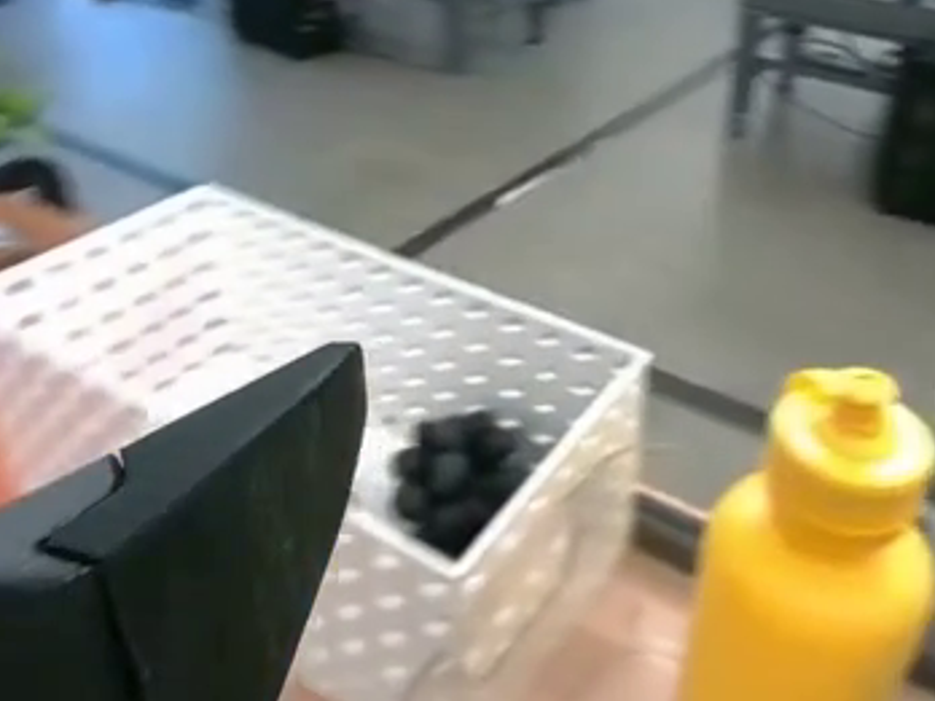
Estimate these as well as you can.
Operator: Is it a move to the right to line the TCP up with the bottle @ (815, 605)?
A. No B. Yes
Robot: B
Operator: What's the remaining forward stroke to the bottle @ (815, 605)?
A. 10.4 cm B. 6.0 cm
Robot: A
